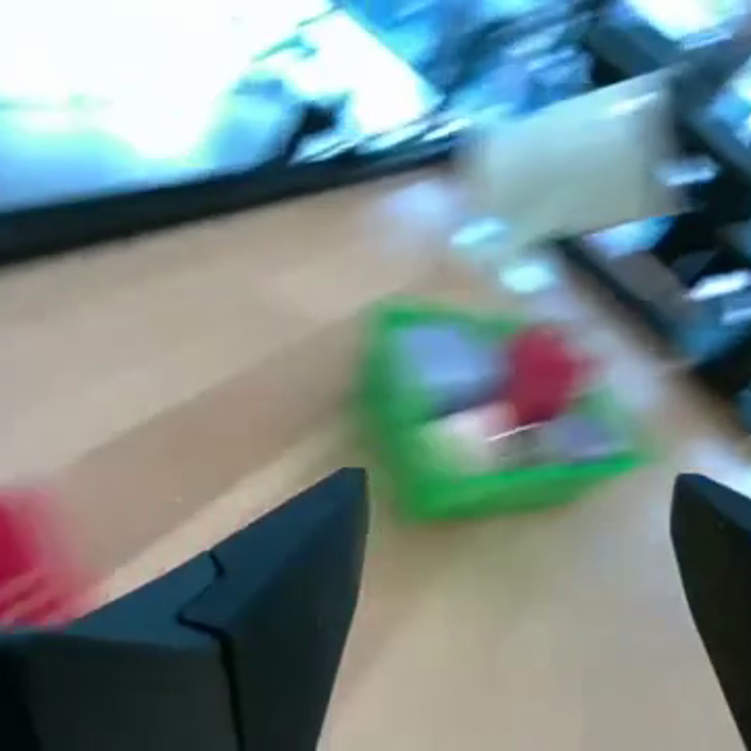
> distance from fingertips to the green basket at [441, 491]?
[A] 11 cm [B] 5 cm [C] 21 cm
C
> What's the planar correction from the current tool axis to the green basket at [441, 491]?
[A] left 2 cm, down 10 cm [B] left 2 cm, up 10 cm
A
